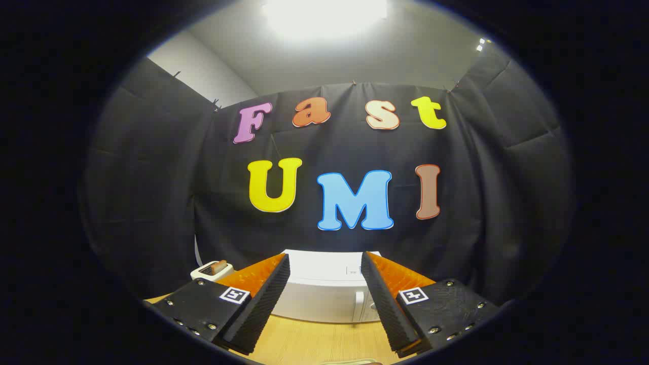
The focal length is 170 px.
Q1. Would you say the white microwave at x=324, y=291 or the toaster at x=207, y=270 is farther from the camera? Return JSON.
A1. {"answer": "toaster"}

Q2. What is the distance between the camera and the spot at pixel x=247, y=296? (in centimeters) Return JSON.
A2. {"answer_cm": 6.6}

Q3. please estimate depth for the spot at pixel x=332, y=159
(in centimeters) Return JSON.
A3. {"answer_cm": 76.4}

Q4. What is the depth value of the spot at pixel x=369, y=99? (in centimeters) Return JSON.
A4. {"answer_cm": 80.5}

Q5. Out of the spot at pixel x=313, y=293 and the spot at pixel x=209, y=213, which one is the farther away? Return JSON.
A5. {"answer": "spot at pixel x=209, y=213"}

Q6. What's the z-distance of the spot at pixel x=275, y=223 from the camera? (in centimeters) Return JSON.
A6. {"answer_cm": 76.7}

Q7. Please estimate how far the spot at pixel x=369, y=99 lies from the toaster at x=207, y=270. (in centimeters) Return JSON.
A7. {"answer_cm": 126.5}

